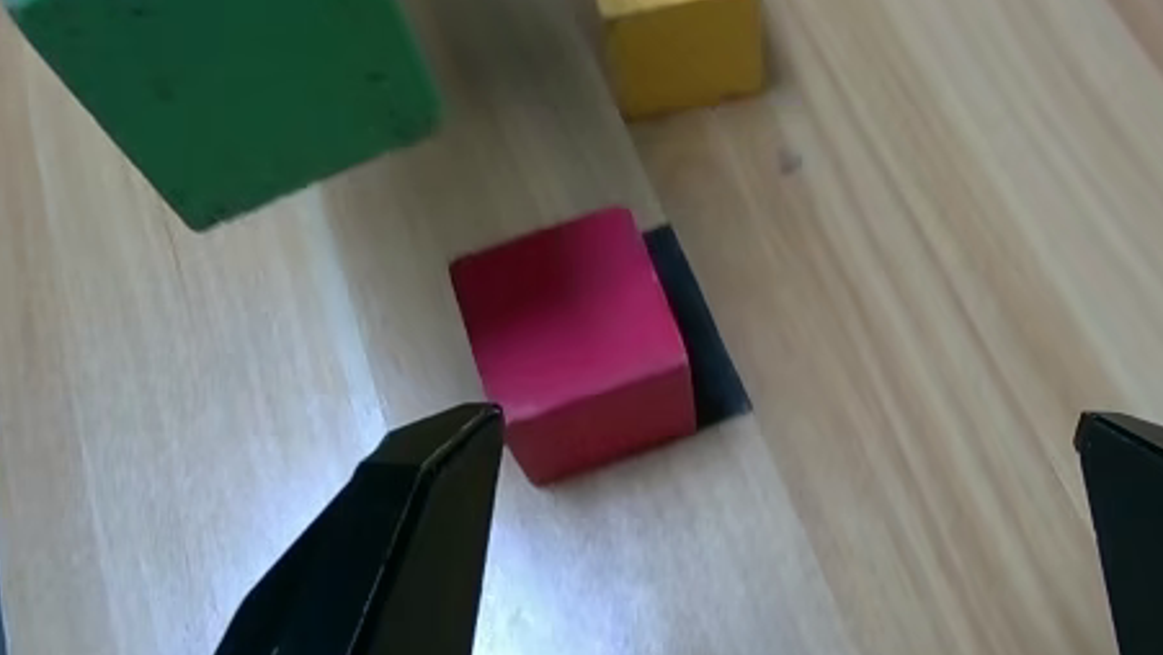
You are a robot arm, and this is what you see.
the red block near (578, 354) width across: 4.0 cm
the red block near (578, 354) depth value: 20.3 cm
